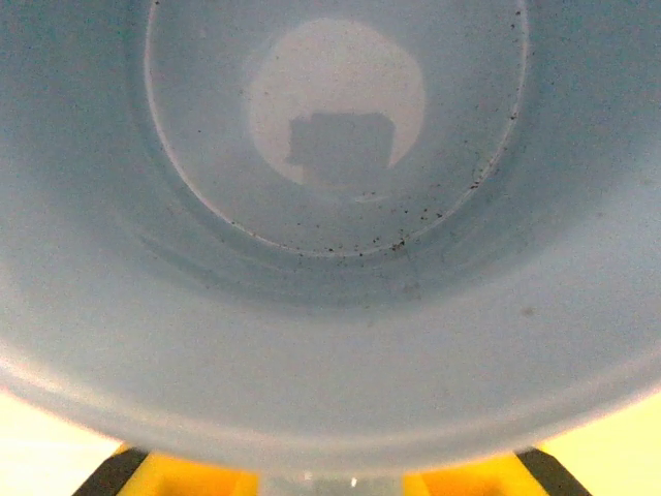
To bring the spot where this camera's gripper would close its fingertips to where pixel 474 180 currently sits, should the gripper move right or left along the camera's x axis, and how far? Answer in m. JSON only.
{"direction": "right", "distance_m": 0.034}

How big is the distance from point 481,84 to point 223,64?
0.06 m

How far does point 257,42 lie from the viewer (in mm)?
95

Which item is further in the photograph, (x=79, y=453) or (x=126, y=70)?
(x=79, y=453)

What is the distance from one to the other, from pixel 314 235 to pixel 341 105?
3.1 centimetres

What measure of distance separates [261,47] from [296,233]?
4.5 centimetres

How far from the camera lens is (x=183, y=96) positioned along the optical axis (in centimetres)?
9.5

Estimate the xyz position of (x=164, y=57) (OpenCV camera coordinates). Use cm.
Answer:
(-3.7, -4.4, 9.3)

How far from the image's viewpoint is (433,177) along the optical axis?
0.10 m

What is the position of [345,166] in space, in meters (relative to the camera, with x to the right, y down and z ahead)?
(0.005, -0.020, 0.097)

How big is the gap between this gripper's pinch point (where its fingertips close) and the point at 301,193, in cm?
4.9

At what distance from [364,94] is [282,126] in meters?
0.02

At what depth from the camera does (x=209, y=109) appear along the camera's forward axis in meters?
0.10

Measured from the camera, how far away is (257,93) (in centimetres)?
9.7

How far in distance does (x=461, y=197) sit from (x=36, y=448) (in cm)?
19.7

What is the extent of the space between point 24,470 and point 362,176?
19.3 cm

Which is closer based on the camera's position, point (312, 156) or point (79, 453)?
point (312, 156)

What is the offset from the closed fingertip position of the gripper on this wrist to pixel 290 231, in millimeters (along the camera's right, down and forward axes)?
(-9, -39, 3)

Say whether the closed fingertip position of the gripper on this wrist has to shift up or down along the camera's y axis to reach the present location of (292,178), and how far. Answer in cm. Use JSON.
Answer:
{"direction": "up", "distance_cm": 5.2}

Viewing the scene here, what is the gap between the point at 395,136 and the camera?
9.6 cm

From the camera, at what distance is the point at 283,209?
3.82 inches

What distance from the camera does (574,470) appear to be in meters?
0.13

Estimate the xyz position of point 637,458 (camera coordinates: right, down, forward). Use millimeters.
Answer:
(102, 68, 131)

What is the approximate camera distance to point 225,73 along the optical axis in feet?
0.31
